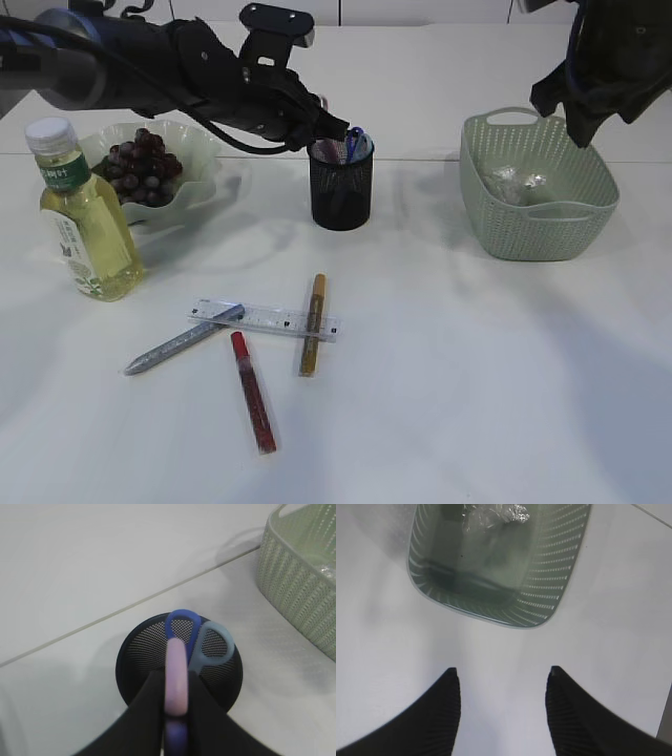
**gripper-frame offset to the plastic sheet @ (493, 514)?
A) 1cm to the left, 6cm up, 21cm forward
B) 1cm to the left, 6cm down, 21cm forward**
A

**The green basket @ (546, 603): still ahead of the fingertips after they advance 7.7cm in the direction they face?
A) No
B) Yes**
B

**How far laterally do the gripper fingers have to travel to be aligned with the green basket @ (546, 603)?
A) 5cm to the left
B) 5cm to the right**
B

